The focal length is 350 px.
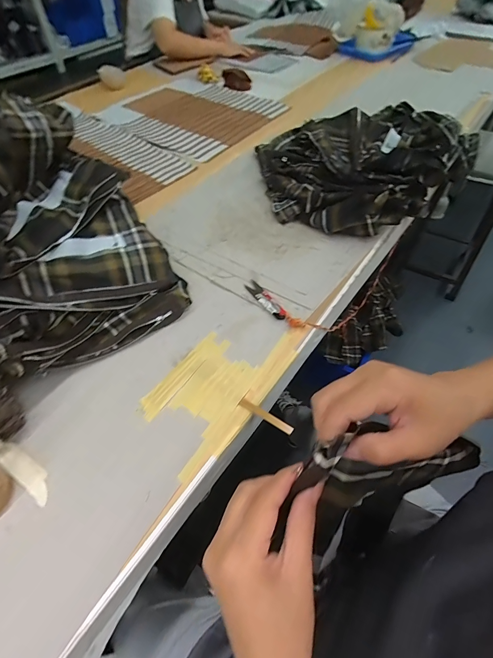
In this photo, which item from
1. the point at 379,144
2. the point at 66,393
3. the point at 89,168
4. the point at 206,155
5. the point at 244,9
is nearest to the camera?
the point at 66,393

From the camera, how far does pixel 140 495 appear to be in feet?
1.330

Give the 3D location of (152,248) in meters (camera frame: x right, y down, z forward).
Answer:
(-0.147, -0.126, 0.544)

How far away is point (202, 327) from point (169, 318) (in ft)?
0.185

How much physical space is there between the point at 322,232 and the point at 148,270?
34.1 centimetres

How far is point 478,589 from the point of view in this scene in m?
0.210

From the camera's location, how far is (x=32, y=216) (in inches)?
19.91

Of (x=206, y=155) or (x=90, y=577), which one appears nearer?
(x=90, y=577)

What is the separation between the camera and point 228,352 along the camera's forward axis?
517 mm

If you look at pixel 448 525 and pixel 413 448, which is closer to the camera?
pixel 413 448

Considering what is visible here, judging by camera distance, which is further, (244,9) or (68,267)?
(244,9)

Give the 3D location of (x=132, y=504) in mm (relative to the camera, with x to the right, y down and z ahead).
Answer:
(-132, 203, 401)

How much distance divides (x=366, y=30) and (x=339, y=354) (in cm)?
105.6

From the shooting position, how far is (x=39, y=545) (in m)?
0.378

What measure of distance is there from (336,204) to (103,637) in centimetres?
73.1

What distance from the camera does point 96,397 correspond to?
1.563 ft

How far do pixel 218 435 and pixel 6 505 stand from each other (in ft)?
0.829

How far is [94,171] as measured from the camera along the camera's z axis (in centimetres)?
55.8

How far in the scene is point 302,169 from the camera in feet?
2.322

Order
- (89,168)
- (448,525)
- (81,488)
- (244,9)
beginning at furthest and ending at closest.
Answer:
(244,9) → (89,168) → (81,488) → (448,525)

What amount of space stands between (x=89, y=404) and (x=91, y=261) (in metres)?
0.204

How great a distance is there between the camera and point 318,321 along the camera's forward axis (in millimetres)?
547

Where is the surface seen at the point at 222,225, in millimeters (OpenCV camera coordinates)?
(-49, -209, 702)
